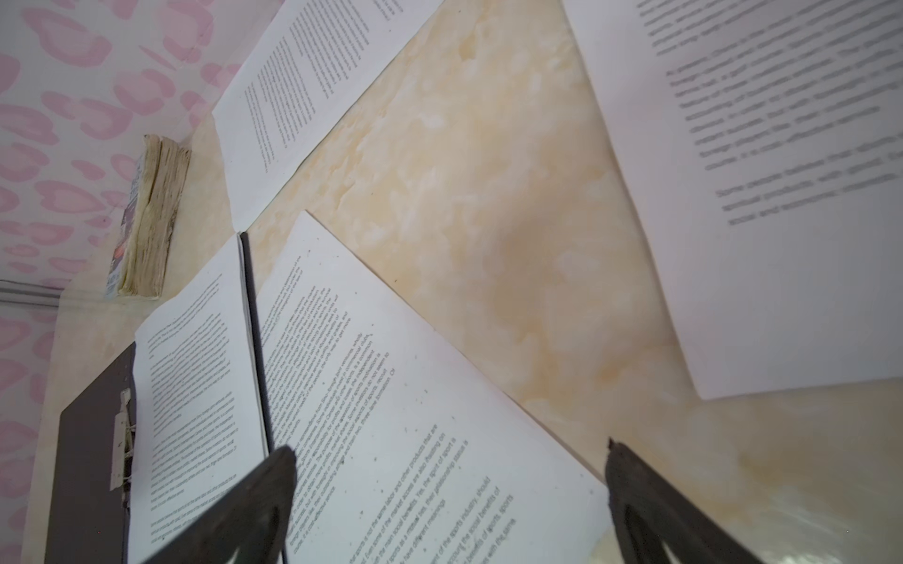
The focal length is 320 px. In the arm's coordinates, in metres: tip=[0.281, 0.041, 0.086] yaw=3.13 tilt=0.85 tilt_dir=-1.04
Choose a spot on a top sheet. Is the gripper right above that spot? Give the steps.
Top sheet: pixel (327, 45)
Where the gripper would land: (523, 423)
Error right in the picture ≈ -0.181 m
Error up in the picture ≈ 0.318 m
Picture right, in the arm's axes = (cos(yaw), sin(yaw)) = (cos(3.13), sin(3.13)) = (-1.000, 0.012)
Picture up, in the arm's axes = (-sin(yaw), cos(yaw)) = (-0.012, -1.000)
Move = error right × picture right + error up × picture up = -0.181 × (-1.000, 0.012) + 0.318 × (-0.012, -1.000) = (0.177, -0.320) m
Goal = tip + move = (0.281, 0.041) + (0.177, -0.320) = (0.458, -0.279) m
Distance to move = √(0.177² + (-0.320)²) = 0.366 m
Lined up (within 0.02 m)? 0.366 ≥ 0.02, so no
